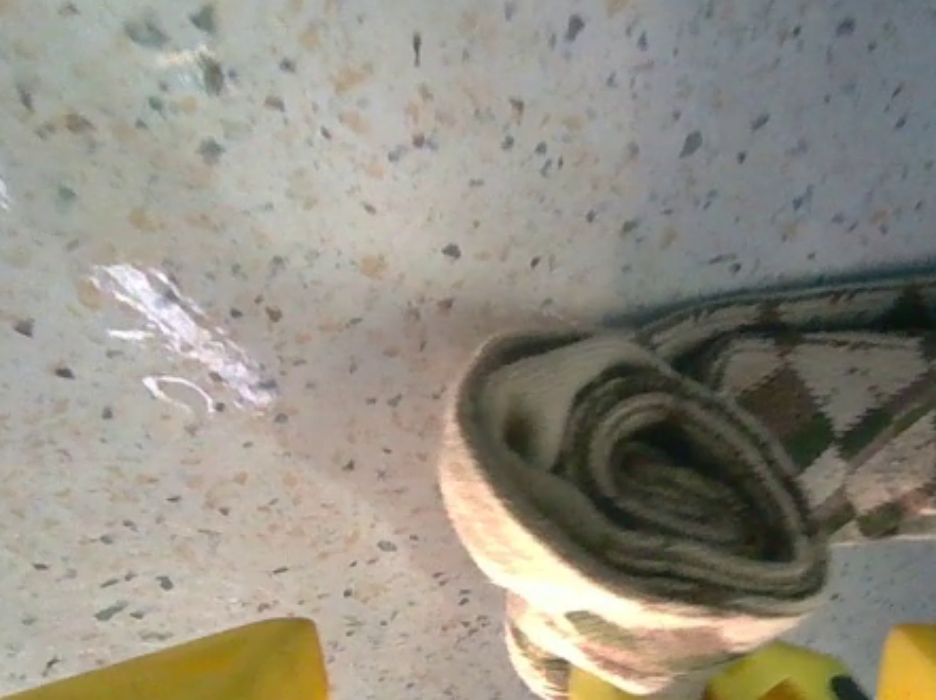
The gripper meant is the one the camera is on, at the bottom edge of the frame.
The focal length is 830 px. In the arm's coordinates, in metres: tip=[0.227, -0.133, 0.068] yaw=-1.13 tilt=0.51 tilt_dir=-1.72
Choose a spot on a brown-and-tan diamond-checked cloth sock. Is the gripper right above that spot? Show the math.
Brown-and-tan diamond-checked cloth sock: pixel (656, 480)
Spot straight below the gripper: (480, 420)
Offset right in the image ≈ 0.025 m
Offset up in the image ≈ -0.015 m
Image right, in the arm's axes = (cos(yaw), sin(yaw)) = (cos(-1.13), sin(-1.13)) = (0.427, -0.904)
Image up, in the arm's axes = (-sin(yaw), cos(yaw)) = (0.904, 0.427)
Move = offset right * image right + offset up * image up = 0.025 * (0.427, -0.904) + (-0.015) * (0.904, 0.427) = (-0.003, -0.029) m
New position = tip + move = (0.227, -0.133) + (-0.003, -0.029) = (0.224, -0.162) m
Length of the move = sqrt((-0.003)^2 + (-0.029)^2) = 0.029 m
Lined up (within 0.02 m)? 0.029 >= 0.02, so no
